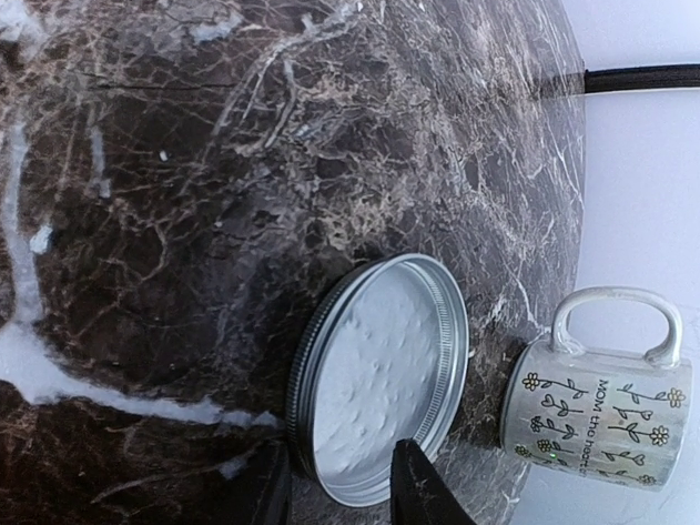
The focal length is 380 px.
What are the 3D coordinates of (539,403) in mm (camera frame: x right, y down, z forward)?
(114, 84, 198)

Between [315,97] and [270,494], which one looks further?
[315,97]

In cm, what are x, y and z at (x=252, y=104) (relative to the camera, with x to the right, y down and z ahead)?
(-2.3, -3.8, 8.5)

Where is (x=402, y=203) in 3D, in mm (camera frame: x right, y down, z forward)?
(18, -20, 129)

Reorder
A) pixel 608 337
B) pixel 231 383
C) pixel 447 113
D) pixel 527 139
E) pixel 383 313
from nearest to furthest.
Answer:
1. pixel 231 383
2. pixel 383 313
3. pixel 447 113
4. pixel 527 139
5. pixel 608 337

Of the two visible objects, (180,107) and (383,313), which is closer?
(180,107)

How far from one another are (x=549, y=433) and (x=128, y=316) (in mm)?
223

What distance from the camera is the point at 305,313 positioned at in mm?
101

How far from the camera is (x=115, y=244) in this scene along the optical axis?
64 mm

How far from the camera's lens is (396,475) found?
8.4 cm

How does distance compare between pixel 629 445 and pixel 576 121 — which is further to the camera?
pixel 576 121

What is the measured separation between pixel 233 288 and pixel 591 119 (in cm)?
68.0

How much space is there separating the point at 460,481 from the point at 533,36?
0.343 metres

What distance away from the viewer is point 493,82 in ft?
0.621

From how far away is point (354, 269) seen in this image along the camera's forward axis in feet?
0.372

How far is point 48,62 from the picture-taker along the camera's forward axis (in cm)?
4.9

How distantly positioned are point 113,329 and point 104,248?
0.053ft

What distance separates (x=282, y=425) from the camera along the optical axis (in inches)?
3.78

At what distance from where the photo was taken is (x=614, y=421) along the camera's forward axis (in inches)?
6.48

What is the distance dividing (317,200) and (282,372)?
0.153 feet

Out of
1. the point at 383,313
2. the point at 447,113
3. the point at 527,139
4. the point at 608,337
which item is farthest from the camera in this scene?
the point at 608,337

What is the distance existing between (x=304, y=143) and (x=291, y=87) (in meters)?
0.016

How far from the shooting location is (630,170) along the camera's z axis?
0.457m
